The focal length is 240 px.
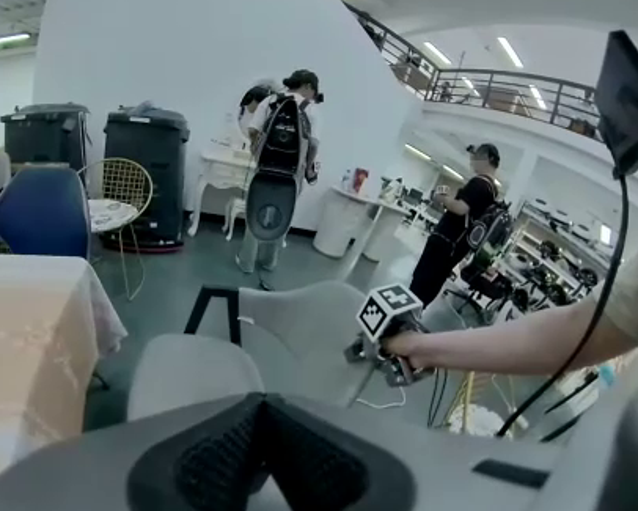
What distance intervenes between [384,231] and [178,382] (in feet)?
9.66

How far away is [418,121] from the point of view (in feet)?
15.04

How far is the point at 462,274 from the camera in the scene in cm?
303.0

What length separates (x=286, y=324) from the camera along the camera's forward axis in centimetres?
66.9

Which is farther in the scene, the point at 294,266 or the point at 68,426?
the point at 294,266

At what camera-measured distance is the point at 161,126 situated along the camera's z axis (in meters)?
1.22

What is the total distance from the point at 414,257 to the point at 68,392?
14.593 feet

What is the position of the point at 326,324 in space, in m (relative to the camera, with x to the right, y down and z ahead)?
(0.021, 0.176, 0.595)

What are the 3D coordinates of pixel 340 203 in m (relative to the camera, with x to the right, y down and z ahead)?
(0.233, -0.554, 2.568)

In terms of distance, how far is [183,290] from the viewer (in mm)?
1378

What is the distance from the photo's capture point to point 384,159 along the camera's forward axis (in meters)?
2.97

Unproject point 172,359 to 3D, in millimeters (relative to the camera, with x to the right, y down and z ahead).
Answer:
(-415, 301, 553)

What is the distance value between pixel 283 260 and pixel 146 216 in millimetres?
1277

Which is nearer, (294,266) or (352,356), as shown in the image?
(352,356)

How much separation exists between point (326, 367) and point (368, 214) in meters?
2.76

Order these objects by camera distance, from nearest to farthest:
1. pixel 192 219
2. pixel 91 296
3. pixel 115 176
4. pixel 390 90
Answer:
pixel 91 296
pixel 115 176
pixel 192 219
pixel 390 90

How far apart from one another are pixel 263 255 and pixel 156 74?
6.234ft

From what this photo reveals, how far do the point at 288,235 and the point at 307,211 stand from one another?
0.36 meters

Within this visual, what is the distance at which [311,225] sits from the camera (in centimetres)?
294.1

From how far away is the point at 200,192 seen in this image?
6.207ft

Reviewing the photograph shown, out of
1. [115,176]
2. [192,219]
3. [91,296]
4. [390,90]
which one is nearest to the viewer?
[91,296]

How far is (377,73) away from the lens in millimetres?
2410

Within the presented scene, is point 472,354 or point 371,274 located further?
point 371,274
